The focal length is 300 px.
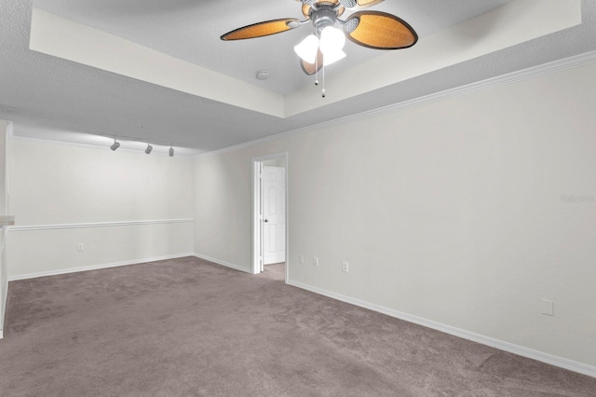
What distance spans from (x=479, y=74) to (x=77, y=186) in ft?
21.6

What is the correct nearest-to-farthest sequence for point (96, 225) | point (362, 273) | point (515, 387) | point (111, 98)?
point (515, 387)
point (111, 98)
point (362, 273)
point (96, 225)

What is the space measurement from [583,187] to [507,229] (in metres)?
0.60

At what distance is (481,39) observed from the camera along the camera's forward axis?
223cm

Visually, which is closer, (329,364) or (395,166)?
(329,364)

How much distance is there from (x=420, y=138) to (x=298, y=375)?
255 cm

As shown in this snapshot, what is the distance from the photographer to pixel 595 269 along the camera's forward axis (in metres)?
2.23

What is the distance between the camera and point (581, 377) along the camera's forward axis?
7.20 feet

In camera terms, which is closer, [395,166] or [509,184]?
[509,184]

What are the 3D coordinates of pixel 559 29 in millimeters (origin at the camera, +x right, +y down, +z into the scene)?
(1696, -1097, 1927)

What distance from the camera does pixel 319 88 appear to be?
3.42m

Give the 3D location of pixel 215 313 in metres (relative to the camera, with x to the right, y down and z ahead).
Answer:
(-0.98, 1.36, 3.52)

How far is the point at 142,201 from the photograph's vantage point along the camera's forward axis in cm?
646

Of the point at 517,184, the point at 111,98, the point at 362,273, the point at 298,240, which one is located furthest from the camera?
the point at 298,240

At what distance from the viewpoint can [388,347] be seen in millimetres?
2686

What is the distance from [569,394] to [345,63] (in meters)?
3.15

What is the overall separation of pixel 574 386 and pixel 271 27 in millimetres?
3121

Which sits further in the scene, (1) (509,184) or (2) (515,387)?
(1) (509,184)

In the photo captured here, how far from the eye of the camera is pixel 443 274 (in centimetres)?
300

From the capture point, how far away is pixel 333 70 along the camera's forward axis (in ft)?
10.2

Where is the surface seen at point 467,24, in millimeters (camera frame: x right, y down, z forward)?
(1300, -1336, 2283)

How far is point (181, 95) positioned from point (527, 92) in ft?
10.5

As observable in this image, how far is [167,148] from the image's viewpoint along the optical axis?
6.25 metres
